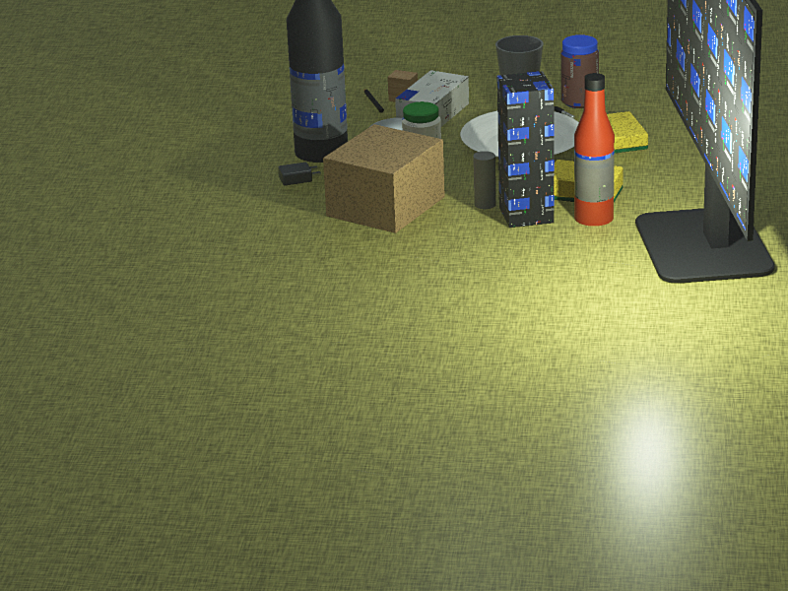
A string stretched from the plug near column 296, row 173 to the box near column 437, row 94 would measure 0.32 m.
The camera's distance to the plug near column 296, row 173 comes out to 3.53 m.
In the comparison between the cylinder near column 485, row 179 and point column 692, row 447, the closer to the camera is point column 692, row 447.
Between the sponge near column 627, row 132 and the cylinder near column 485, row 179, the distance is 0.32 m.
